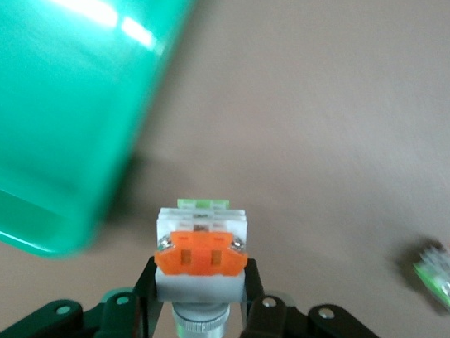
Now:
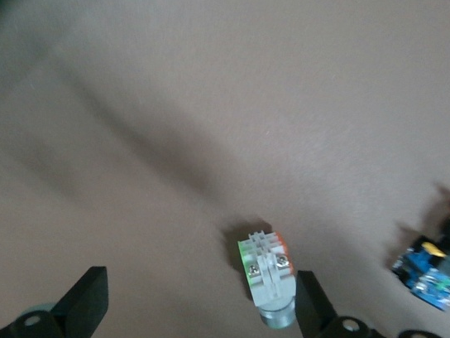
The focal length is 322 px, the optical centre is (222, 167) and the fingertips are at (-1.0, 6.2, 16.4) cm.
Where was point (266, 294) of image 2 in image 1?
out of view
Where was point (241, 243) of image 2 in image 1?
[421, 269]
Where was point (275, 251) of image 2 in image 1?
out of view
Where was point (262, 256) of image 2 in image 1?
out of view
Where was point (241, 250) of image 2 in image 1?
[427, 276]
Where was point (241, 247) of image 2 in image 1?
[423, 273]
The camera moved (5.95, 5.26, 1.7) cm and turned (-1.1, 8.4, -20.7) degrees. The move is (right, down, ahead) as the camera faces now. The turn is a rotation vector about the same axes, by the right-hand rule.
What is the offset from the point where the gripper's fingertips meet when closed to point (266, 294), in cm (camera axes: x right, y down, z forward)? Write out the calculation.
Match in image 1: out of view, so can't triangulate
Estimated depth ≈ 20.7 cm
Right of the camera = (x - centre x) · depth / focal length = (266 - 222) · 20.7 / 322 = 2.8 cm
Down from the camera = (y - centre y) · depth / focal length = (294 - 167) · 20.7 / 322 = 8.2 cm
From the fingertips = (right, down, depth) - fingertips = (2.8, 8.2, 20.7) - (-1.0, 6.2, 16.4) = (3.8, 2.0, 4.3) cm
Would the fingertips close on that exact spot? no
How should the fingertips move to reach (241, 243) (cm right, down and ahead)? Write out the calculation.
Match in image 1: (421, 269)
Lens distortion: small
With the camera's turn undone = (421, 269) rotated by (1.1, -8.4, 20.7) degrees = (318, 307)
Disparity in x = 318 - 241 = 77 px
Pixels from centre = 318 - 222 = 96 px
Depth = (focal length · move right - pixels from centre · move ahead) / disparity = (322 · 5.95 - 96 · 1.7) / 77 = (1915.9 - 163.2) / 77 = 1752.7 / 77 = 22.8 cm
Right of the camera = (x - centre x) · depth / focal length = (241 - 222) · 22.8 / 322 = 1.3 cm
Down from the camera = (y - centre y) · depth / focal length = (243 - 167) · 22.8 / 322 = 5.4 cm
From the fingertips = (right, down, depth) - fingertips = (1.3, 5.4, 22.8) - (-1.0, 6.2, 16.4) = (2.3, -0.8, 6.4) cm
Would the fingertips close on that exact spot? no
